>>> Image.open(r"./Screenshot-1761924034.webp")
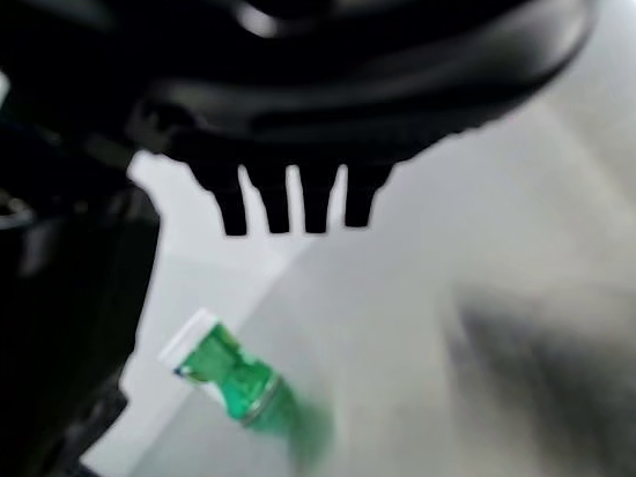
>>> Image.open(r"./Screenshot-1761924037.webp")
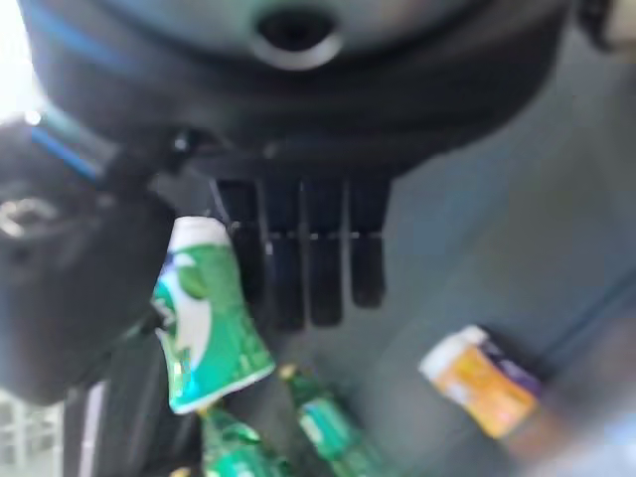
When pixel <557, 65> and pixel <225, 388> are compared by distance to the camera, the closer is pixel <225, 388>.
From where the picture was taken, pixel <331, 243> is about 0.109m away.
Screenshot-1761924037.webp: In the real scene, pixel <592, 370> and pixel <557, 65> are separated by 0.228m, point to point.
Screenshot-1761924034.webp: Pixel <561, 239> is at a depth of 0.118m.
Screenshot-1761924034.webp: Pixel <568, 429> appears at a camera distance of 0.082m.
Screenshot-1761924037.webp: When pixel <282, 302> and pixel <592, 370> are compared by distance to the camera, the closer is pixel <282, 302>.
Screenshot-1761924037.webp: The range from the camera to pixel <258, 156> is 0.063m.
